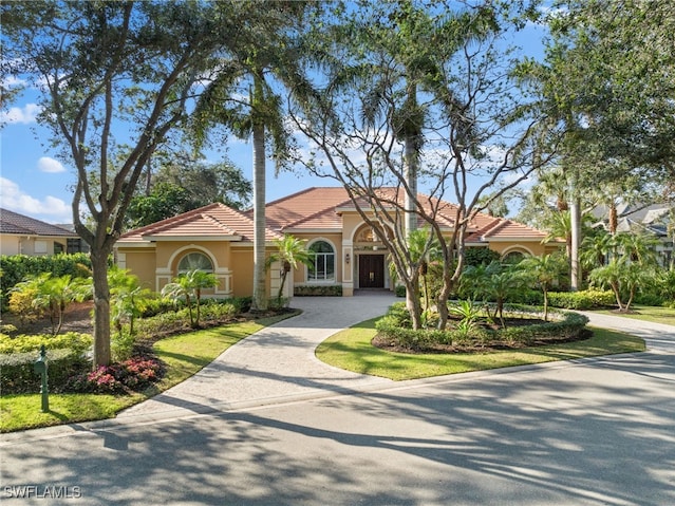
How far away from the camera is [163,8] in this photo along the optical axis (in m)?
8.43

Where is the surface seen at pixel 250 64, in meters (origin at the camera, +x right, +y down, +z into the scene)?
(-2.31, -5.01, 11.01)

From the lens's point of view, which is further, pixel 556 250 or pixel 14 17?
pixel 556 250

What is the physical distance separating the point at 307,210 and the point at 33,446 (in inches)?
960

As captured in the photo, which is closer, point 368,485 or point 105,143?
point 368,485

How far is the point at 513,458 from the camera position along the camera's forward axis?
17.9 ft

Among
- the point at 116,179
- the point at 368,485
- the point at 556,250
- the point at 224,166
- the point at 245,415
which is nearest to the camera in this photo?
the point at 368,485

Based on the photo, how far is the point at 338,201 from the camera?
3074 cm

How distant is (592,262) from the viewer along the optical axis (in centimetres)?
2200

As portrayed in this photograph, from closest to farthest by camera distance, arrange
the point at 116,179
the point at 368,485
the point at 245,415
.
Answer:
1. the point at 368,485
2. the point at 245,415
3. the point at 116,179

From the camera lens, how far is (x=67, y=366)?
8812 millimetres

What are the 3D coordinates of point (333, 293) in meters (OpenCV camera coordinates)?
(-0.26, 2.47, 25.31)

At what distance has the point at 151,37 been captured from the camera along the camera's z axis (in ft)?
28.4

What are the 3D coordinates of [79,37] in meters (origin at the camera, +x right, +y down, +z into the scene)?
(-5.22, -4.36, 8.36)

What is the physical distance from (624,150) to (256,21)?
39.6 ft

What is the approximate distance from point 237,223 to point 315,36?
534 inches

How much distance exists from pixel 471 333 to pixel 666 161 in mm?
10234

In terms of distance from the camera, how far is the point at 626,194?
23.3 meters

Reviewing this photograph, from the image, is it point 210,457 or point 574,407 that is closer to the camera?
point 210,457

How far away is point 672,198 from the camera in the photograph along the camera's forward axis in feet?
74.2

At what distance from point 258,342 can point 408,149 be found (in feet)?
27.4

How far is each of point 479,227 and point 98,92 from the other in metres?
23.5

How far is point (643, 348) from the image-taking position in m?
11.9
